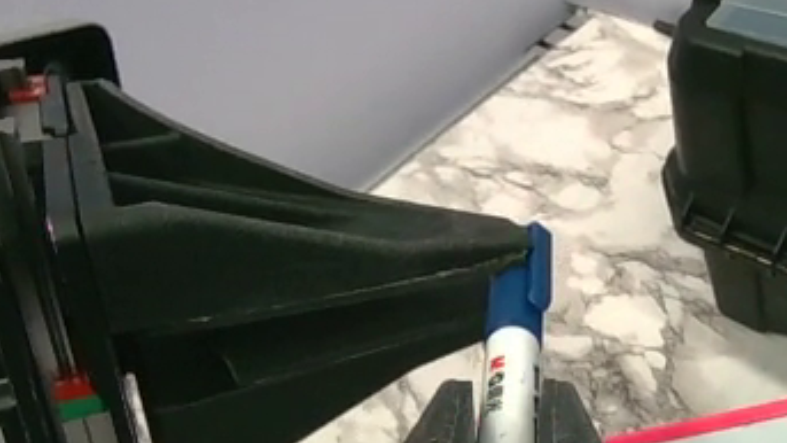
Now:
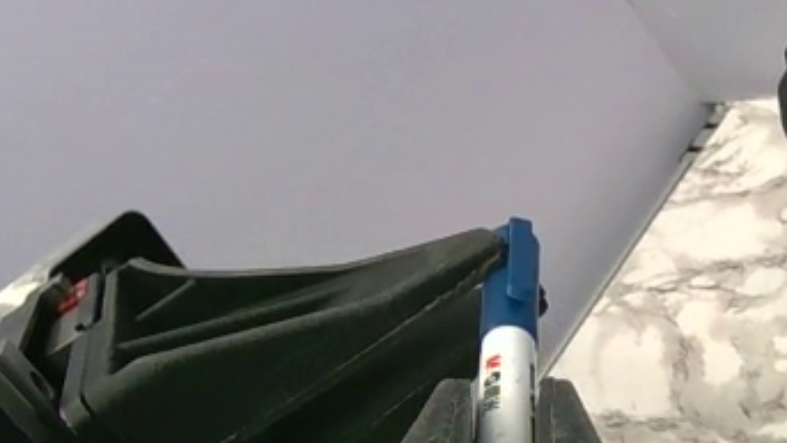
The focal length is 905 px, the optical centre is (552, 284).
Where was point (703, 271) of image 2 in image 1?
[521, 169]
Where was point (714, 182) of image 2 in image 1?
[557, 85]
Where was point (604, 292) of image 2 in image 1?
[416, 156]
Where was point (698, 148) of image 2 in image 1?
[549, 44]
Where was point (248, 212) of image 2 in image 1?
out of view
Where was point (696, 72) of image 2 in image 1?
out of view
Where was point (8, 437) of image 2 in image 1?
moved
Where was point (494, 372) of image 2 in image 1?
moved
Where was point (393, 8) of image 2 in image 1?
out of view
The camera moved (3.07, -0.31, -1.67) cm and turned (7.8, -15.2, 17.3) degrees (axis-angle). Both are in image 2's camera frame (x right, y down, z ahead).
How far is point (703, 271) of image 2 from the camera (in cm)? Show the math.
Match in image 1: (521, 169)
Lens distortion: small
With the camera's turn undone = (521, 169) rotated by (-7.8, 15.2, -17.3) degrees = (746, 268)
Parallax in x = 746 − 703 = 43 px
Pixels from centre = 746 − 552 = 194 px
Depth = (focal length × move right − pixels from centre × move ahead) / parallax = (905 × 3.07 − 194 × (-1.67)) / 43 = (2778.35 − (-323.98)) / 43 = 3102.33 / 43 = 72.1 cm
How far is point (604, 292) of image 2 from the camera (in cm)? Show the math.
Match in image 1: (416, 156)
Lens distortion: small
With the camera's turn undone = (416, 156) rotated by (-7.8, 15.2, -17.3) degrees = (641, 289)
Parallax in x = 641 − 604 = 37 px
Pixels from centre = 641 − 552 = 89 px
Depth = (focal length × move right − pixels from centre × move ahead) / parallax = (905 × 3.07 − 89 × (-1.67)) / 37 = (2778.35 − (-148.63)) / 37 = 2926.98 / 37 = 79.1 cm
